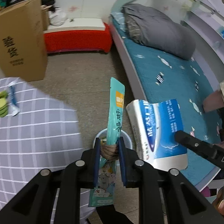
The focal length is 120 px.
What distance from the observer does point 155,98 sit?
698 millimetres

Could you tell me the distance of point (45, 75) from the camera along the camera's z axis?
1048 millimetres

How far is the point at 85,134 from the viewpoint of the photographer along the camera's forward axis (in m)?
0.921

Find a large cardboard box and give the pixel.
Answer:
[17,44]

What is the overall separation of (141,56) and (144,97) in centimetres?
38.6

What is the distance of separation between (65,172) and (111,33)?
1.479 m

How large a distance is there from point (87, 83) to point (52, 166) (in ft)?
3.328

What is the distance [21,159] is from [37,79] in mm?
1099

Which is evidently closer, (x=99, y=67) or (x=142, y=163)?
(x=142, y=163)

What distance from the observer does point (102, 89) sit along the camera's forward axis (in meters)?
1.139

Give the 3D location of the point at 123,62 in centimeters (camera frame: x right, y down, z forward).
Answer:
(10.8, -44.8, 96.2)

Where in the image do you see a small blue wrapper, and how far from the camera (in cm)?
[13,101], 21.5 cm

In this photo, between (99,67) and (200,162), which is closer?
(200,162)

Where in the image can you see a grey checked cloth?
[13,146]

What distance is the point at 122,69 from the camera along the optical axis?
131.8 centimetres

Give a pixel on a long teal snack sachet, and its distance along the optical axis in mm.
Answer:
(116, 108), 115 mm

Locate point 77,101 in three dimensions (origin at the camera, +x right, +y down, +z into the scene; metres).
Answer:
(-0.313, -0.102, 1.025)

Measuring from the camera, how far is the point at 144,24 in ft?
2.571

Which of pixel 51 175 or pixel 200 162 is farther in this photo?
pixel 200 162

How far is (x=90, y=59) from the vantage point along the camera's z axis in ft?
4.173

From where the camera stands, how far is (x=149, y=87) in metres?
0.729

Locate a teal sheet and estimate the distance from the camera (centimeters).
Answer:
(179, 80), 86.5 centimeters
